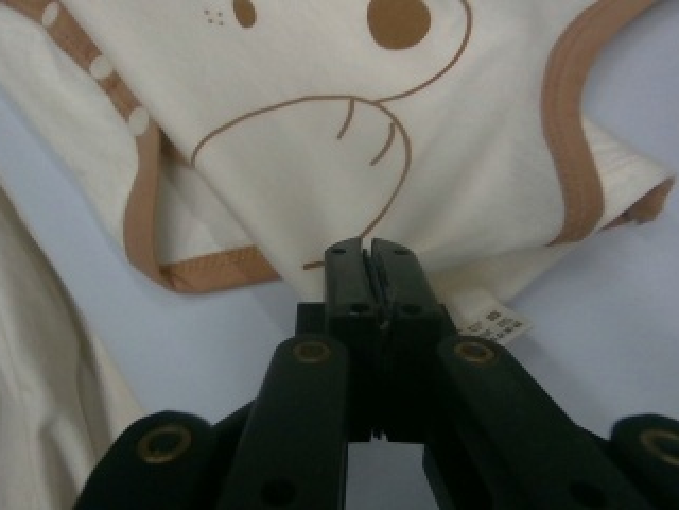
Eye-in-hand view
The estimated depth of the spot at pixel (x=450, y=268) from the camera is 4.3 in.
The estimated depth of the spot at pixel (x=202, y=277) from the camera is 5.0 in.
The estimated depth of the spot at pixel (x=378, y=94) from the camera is 5.4 in.
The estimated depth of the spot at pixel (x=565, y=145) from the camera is 5.0 in.
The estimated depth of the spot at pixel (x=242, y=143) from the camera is 5.2 in.
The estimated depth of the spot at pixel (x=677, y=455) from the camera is 2.2 in.
